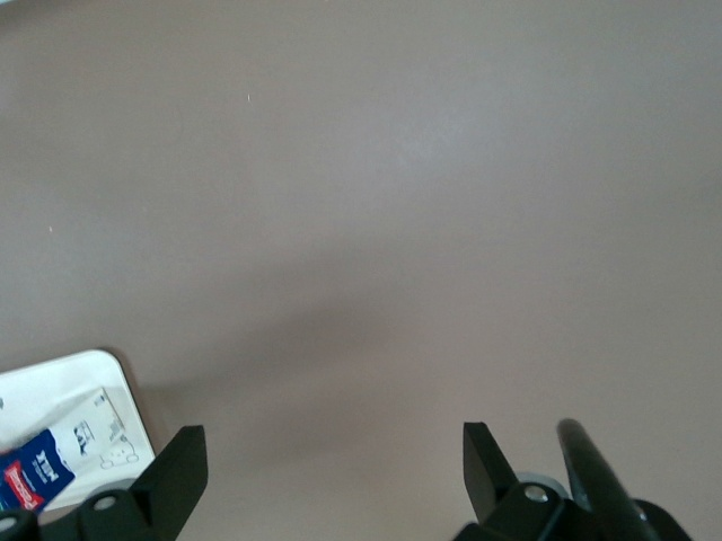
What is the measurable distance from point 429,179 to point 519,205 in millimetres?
126

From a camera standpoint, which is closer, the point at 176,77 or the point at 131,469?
the point at 176,77

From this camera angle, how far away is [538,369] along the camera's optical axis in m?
0.621

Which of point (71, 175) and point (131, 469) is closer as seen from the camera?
point (71, 175)

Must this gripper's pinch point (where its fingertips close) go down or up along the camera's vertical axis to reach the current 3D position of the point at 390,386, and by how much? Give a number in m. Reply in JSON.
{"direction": "down", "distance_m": 0.104}

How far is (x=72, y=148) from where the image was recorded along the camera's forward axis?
22.55 inches

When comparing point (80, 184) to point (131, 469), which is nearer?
point (80, 184)

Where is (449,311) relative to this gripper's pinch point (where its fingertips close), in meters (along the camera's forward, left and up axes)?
(0.443, -0.130, 0.005)

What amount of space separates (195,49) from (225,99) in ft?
0.232

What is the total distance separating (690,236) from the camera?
1.919ft

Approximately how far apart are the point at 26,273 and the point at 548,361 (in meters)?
0.744

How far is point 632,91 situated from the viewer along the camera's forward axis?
55.3cm

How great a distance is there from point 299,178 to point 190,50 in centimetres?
21.0

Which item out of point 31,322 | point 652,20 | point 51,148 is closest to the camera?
point 652,20

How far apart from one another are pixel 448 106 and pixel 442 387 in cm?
38.4

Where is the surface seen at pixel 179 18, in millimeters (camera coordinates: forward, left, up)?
(543, 231, 319)

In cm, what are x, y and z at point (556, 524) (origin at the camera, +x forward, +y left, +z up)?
(9.3, -4.2, -5.5)

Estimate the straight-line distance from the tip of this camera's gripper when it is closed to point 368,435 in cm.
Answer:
51.1

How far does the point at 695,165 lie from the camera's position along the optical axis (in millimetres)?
568

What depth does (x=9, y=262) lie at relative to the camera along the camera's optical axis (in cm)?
60.0

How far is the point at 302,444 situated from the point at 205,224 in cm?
34.8

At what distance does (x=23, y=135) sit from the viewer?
570 mm

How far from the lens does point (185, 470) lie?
132 millimetres

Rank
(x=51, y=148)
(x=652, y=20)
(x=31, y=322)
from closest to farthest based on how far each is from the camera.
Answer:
(x=652, y=20) < (x=51, y=148) < (x=31, y=322)

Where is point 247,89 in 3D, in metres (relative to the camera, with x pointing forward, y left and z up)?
(0.557, 0.149, 0.235)

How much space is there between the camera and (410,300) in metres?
0.605

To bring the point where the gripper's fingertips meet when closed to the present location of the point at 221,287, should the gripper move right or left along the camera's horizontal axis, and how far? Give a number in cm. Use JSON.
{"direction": "left", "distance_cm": 18.6}
